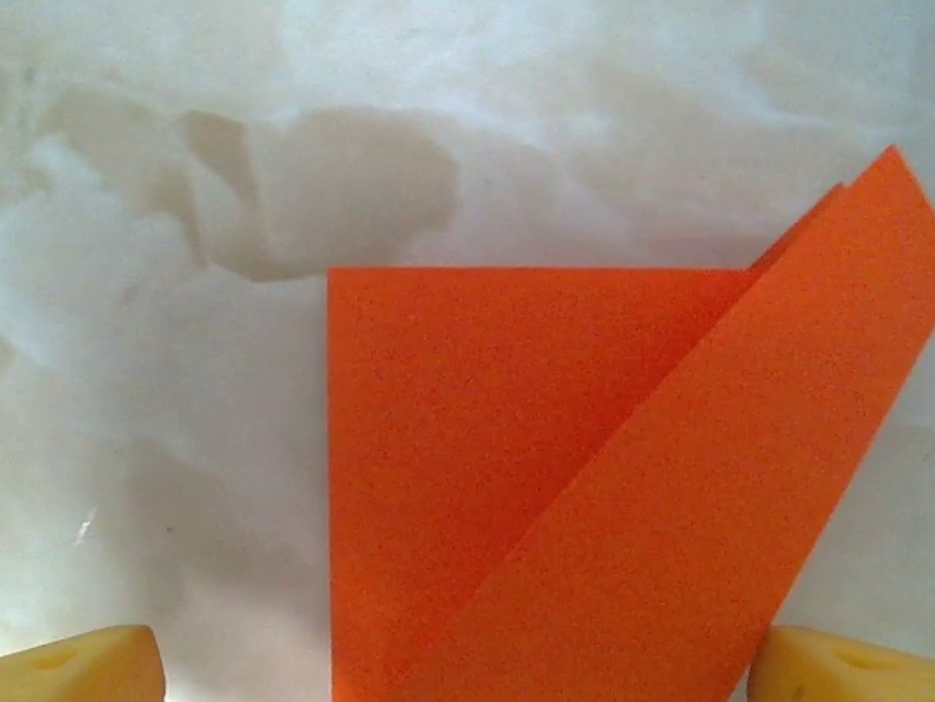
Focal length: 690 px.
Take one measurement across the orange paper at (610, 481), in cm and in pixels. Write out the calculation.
Actual size ≈ 6.7 cm
Edges: (330, 461), (837, 498)
Size in the image = √((837 − 330)² + (498 − 461)²) = 508 px
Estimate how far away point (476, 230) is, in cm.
9.4
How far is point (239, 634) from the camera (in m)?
0.10
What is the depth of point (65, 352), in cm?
10.2
